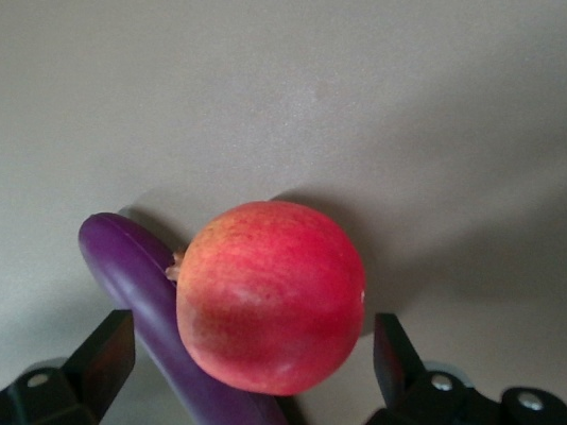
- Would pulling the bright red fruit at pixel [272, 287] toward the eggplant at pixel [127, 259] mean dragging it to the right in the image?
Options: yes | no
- no
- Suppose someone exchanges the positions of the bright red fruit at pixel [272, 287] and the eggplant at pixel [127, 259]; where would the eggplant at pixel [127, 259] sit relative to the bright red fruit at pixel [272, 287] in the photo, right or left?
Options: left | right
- right
